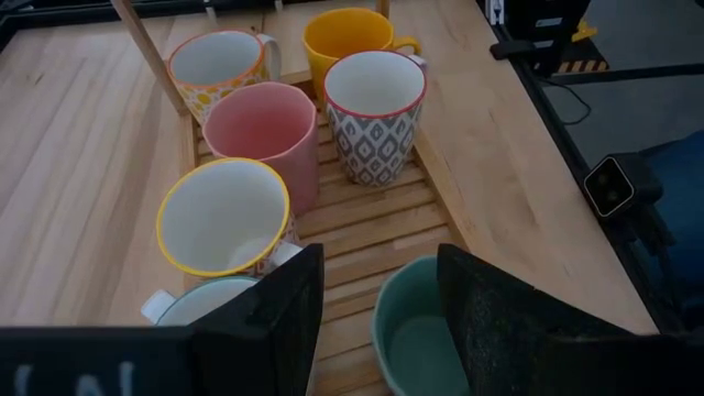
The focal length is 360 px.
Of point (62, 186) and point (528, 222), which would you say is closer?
point (528, 222)

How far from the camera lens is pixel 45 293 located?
12.54 inches

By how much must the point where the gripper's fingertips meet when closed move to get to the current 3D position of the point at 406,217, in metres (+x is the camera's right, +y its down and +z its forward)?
(0.040, -0.004, 0.237)

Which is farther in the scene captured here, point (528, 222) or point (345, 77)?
point (528, 222)

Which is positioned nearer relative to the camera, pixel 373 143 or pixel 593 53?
pixel 373 143

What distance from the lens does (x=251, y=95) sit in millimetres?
305

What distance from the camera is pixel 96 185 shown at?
1.261 ft

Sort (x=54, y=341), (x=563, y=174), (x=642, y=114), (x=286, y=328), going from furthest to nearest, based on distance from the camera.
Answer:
(x=642, y=114) → (x=563, y=174) → (x=286, y=328) → (x=54, y=341)

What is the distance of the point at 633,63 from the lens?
5.541 feet

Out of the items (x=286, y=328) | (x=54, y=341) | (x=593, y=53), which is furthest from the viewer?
(x=593, y=53)

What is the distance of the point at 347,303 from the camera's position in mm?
302

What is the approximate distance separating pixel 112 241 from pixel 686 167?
70.3cm

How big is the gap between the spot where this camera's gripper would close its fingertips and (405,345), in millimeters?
187

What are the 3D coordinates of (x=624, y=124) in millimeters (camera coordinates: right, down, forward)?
(1121, -319, 1465)

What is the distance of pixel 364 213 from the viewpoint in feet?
1.145

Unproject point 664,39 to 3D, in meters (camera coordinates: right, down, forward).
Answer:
(1.575, -0.825, 1.790)

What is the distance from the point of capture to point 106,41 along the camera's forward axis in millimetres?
540

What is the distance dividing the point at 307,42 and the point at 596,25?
2.177 meters

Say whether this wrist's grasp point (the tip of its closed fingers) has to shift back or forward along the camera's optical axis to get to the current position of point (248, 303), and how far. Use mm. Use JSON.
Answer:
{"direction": "back", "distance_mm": 41}

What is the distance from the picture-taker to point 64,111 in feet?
1.491

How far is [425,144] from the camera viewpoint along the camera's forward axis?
37.8 centimetres

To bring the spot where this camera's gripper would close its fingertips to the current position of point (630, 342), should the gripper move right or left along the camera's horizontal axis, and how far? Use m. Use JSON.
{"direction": "right", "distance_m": 0.023}

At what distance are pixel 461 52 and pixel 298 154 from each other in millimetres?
336

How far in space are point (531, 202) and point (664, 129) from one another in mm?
1579

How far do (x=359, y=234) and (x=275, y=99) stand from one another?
0.472 ft

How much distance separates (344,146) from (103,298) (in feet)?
0.831

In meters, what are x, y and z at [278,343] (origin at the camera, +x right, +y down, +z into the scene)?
(-0.013, 0.024, 0.061)
